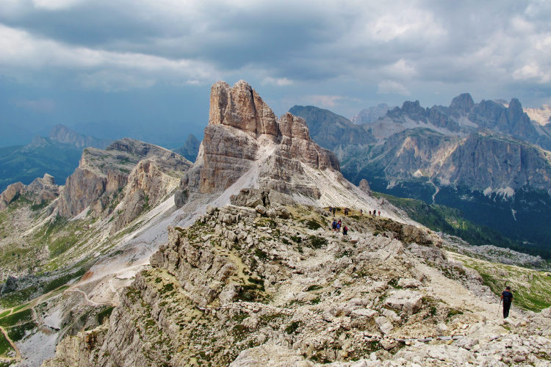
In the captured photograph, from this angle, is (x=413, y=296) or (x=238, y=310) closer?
(x=413, y=296)

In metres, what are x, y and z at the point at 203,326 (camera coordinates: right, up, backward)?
(-5.57, -11.17, -27.47)

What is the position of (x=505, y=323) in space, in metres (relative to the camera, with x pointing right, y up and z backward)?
(12.38, -7.53, -19.00)

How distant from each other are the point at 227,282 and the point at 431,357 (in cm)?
1917

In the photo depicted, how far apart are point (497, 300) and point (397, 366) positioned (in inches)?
1199

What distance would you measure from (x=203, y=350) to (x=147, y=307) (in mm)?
14154

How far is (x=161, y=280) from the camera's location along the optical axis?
38938mm

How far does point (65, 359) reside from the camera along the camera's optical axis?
4116 centimetres

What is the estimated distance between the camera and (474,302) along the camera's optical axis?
79.6 feet

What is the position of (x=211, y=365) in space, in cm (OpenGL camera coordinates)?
(-419, -1186, -2305)

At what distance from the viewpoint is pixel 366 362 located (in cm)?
1673

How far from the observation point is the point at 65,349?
4238cm

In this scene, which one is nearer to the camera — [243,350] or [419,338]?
[419,338]

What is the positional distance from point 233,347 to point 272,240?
1919 cm

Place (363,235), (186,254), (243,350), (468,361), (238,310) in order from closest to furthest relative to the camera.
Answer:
(468,361) → (243,350) → (238,310) → (186,254) → (363,235)

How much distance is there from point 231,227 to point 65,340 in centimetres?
2476

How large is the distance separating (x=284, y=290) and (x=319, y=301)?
512 cm

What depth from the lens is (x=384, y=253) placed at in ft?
104

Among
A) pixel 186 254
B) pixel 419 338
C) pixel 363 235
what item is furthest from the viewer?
pixel 363 235

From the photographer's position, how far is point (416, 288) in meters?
25.3

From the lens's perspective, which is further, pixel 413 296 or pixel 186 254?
pixel 186 254

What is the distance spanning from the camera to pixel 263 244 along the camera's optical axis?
40406 millimetres

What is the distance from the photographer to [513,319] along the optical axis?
63.2 ft
